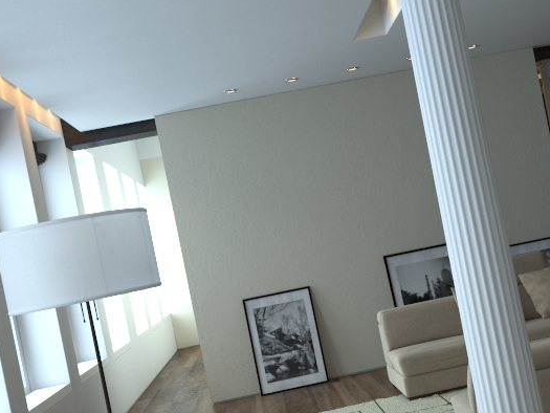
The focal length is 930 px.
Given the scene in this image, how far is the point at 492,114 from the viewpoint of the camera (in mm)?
9686

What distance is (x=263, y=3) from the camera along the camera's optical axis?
610 cm

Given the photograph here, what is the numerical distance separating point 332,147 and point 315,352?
212 cm

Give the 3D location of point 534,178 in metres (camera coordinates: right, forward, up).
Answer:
(2.74, 9.66, 0.29)

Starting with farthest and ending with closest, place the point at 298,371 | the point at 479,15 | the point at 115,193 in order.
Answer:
the point at 115,193, the point at 298,371, the point at 479,15

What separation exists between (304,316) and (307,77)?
2407 millimetres

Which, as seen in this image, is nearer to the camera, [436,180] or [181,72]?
[436,180]

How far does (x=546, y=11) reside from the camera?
803cm

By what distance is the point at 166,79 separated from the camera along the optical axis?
790 cm

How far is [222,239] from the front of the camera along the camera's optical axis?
31.4ft

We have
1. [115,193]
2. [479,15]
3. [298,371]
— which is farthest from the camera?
[115,193]

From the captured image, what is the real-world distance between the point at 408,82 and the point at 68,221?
6227mm

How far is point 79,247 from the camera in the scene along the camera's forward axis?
404cm

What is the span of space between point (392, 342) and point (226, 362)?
2.26 metres

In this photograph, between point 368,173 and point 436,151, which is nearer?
point 436,151

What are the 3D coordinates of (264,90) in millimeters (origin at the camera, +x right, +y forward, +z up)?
(-98, 9351, 1151)

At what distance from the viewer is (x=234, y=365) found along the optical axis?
31.1ft

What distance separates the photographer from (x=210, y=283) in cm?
953

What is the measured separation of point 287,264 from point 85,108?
2564mm

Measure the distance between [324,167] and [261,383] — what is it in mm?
2297

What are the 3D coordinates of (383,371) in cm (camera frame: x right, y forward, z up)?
(110, 927, -167)

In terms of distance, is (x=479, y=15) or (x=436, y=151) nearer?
(x=436, y=151)

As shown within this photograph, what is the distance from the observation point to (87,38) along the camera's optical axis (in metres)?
6.16
